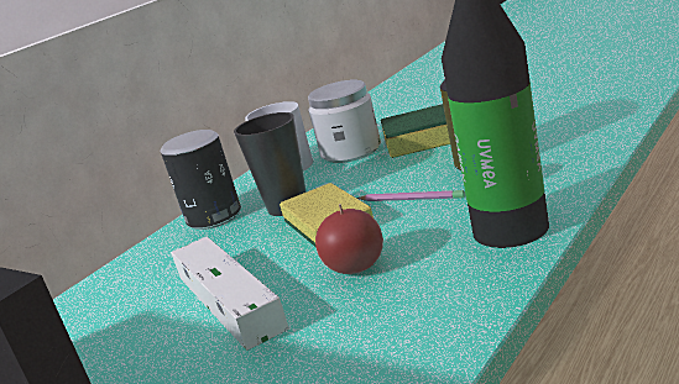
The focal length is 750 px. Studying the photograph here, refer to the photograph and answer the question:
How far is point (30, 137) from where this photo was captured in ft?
3.565

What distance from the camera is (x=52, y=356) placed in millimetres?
261

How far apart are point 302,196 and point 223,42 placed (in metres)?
0.587

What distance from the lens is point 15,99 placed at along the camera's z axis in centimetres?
106.7

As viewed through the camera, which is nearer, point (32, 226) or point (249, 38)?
point (32, 226)

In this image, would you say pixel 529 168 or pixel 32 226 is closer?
pixel 529 168

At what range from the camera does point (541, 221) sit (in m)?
0.725

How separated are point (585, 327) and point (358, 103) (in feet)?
4.230

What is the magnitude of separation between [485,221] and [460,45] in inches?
6.82

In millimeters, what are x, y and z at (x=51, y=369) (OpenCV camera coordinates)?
(-101, 62, 260)

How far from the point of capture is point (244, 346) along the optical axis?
0.667 m

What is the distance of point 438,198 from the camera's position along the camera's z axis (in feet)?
2.833

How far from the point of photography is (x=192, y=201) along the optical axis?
3.039ft

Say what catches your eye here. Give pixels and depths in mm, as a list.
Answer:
- bottle (491, 103): 669 mm
- pencil (413, 195): 875 mm
- jar (344, 121): 1017 mm
- sponge (416, 131): 1008 mm

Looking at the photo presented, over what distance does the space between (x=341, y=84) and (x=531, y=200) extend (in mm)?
425

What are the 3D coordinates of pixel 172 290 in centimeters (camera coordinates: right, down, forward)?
(-18.1, 10.7, 81.0)

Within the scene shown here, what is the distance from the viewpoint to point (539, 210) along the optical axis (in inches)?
28.39

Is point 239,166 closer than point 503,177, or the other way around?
point 503,177
